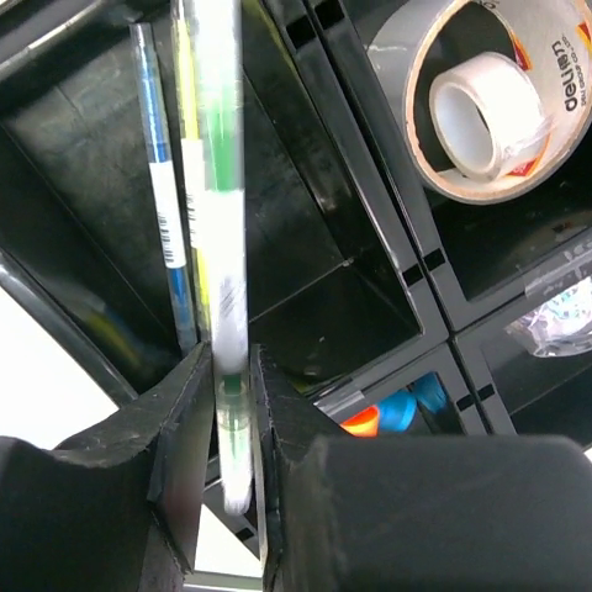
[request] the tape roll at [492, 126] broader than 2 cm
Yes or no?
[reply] Yes.
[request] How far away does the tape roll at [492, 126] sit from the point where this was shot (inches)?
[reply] Close to 7.3 in.
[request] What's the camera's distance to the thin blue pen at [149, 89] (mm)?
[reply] It's about 197 mm away.
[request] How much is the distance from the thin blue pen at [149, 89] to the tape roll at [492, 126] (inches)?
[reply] About 5.4 in, straight-line.
